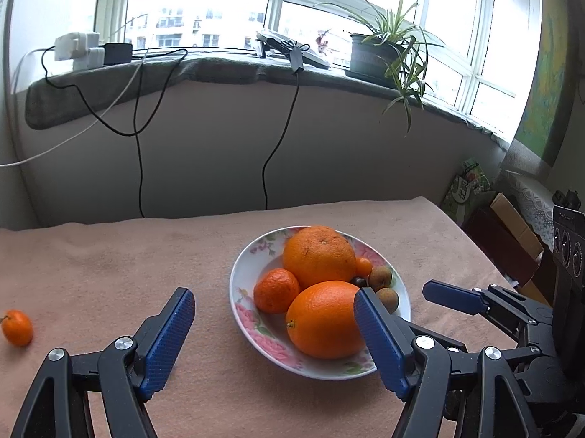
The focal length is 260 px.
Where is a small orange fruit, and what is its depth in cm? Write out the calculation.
Pixel: (278, 287)
Edge pixels: (261, 310), (289, 271)
Apparent size = sqrt((289 - 261)**2 + (310 - 271)**2) = 48 px
Actual size ~ 4.1 cm
Distance from the camera = focal length * actual size / apparent size = 260 * 4.1 / 48 = 22.2 cm
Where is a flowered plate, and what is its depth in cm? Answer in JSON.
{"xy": [264, 330], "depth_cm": 19.7}
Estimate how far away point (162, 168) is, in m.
0.404
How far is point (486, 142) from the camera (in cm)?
67.2
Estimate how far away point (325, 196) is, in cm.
56.7
